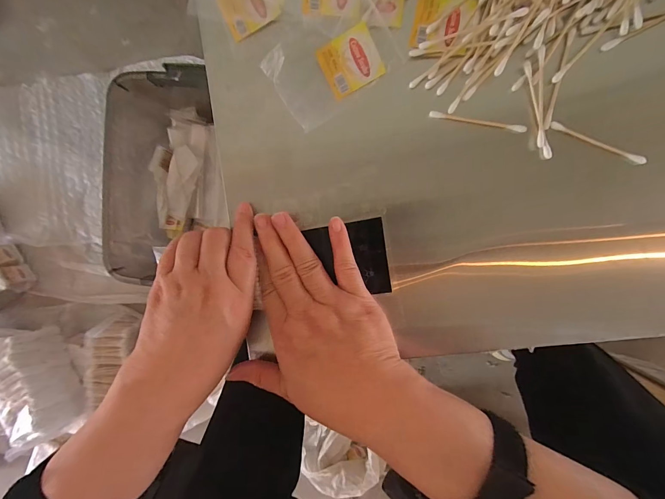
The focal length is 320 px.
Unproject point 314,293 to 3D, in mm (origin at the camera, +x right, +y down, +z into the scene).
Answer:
(-14, 33, 246)

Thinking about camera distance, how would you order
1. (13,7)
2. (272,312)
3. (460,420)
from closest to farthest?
(460,420) < (272,312) < (13,7)

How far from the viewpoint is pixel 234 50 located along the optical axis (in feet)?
0.864

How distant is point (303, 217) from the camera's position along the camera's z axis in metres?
0.268

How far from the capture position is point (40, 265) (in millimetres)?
778

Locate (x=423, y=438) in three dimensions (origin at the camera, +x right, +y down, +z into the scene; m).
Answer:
(0.058, 0.122, 0.207)

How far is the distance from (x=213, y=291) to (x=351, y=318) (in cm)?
10.2

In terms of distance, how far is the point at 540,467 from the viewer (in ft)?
0.655

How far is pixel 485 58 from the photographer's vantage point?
0.238m

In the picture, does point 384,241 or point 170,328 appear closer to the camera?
point 170,328

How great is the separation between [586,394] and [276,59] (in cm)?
44.7

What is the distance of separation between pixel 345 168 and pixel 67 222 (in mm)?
812

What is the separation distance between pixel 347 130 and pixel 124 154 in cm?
53.0

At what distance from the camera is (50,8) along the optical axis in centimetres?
74.3

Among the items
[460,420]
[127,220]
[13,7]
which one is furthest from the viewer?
[13,7]

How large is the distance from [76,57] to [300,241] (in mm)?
870

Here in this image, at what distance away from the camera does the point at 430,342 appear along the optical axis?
0.994 feet

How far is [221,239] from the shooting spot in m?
0.244

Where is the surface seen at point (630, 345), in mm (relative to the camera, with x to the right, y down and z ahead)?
(639, 205, 690)

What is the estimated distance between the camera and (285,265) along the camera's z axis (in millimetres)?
249

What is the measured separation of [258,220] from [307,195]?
0.045 meters

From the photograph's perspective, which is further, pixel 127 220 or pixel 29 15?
pixel 29 15

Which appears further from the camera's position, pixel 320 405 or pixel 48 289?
pixel 48 289
